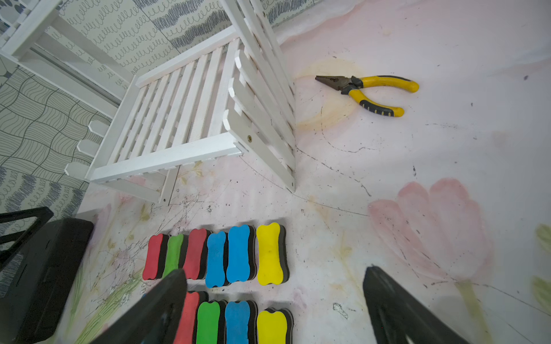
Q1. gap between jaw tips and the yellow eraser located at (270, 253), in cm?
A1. Straight-line range from the fingertips to the yellow eraser located at (270, 253): 16.8 cm.

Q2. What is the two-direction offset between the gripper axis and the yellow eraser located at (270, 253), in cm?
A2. The sideways and vertical offset from the gripper's axis to the yellow eraser located at (270, 253) is 0.5 cm to the left and 11.9 cm down.

